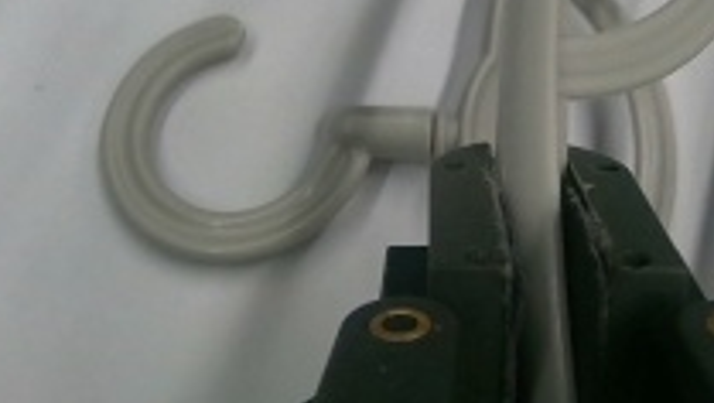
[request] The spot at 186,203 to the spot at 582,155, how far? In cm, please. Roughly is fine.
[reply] It's about 11 cm.
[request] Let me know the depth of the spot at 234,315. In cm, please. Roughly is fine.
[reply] That's 18 cm.
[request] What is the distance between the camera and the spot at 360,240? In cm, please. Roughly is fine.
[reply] It's 18 cm away.
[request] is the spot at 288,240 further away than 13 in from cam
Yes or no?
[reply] no
